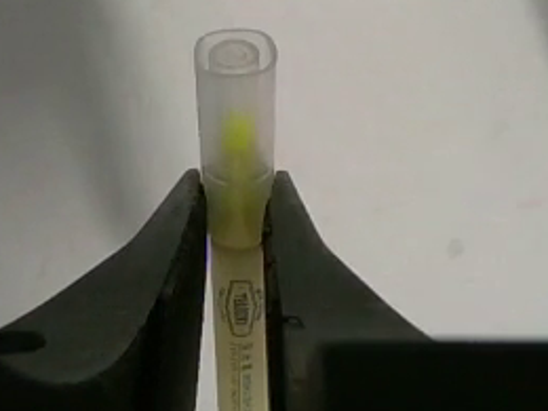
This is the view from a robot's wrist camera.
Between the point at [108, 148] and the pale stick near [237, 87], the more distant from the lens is the point at [108, 148].
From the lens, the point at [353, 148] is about 28 cm away.
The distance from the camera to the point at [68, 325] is 8 cm.
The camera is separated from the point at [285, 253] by 11 cm.
